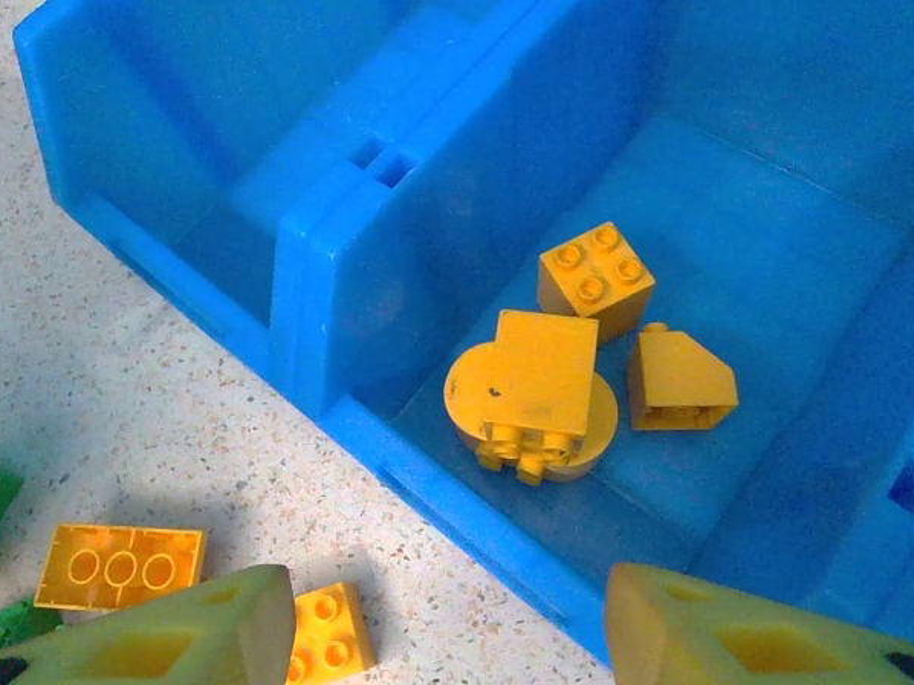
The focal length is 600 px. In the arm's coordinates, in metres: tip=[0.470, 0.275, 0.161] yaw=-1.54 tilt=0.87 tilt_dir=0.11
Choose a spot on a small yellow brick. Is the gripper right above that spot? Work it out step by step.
Small yellow brick: pixel (332, 644)
Spot straight below the gripper: (486, 615)
Gap right in the picture ≈ -0.053 m
Gap up in the picture ≈ -0.009 m
Picture right, in the arm's axes = (cos(yaw), sin(yaw)) = (cos(-1.54), sin(-1.54)) = (0.031, -1.000)
Picture up, in the arm's axes = (-sin(yaw), cos(yaw)) = (1.000, 0.031)
Move = gap right * picture right + gap up * picture up = -0.053 * (0.031, -1.000) + (-0.009) * (1.000, 0.031) = (-0.011, 0.053) m
Target = tip + move = (0.470, 0.275) + (-0.011, 0.053) = (0.459, 0.328) m
Distance to move = sqrt((-0.011)^2 + 0.053^2) = 0.054 m
Lined up (within 0.02 m)? 0.054 >= 0.02, so no
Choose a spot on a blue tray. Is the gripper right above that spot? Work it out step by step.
Blue tray: pixel (332, 292)
Spot straight below the gripper: (486, 615)
Gap right in the picture ≈ -0.036 m
Gap up in the picture ≈ 0.081 m
Picture right, in the arm's axes = (cos(yaw), sin(yaw)) = (cos(-1.54), sin(-1.54)) = (0.031, -1.000)
Picture up, in the arm's axes = (-sin(yaw), cos(yaw)) = (1.000, 0.031)
Move = gap right * picture right + gap up * picture up = -0.036 * (0.031, -1.000) + 0.081 * (1.000, 0.031) = (0.080, 0.039) m
Target = tip + move = (0.470, 0.275) + (0.080, 0.039) = (0.550, 0.314) m
Distance to move = sqrt(0.080^2 + 0.039^2) = 0.089 m
Lined up (within 0.02 m)? 0.089 >= 0.02, so no
